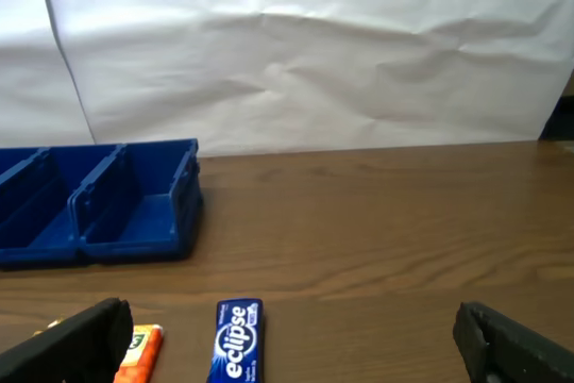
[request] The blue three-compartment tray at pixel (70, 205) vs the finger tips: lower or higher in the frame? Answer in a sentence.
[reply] The blue three-compartment tray at pixel (70, 205) is higher in the frame.
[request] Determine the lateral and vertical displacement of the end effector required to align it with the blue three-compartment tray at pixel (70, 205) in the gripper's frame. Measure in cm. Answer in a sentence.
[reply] The sideways and vertical offset from the gripper's axis to the blue three-compartment tray at pixel (70, 205) is 22.5cm left and 9.5cm down.
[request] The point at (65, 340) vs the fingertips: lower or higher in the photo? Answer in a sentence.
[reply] The point at (65, 340) is lower in the photo.
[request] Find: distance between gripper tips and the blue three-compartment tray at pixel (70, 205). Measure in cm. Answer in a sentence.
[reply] From the fingertips, the distance to the blue three-compartment tray at pixel (70, 205) comes to 32.4cm.
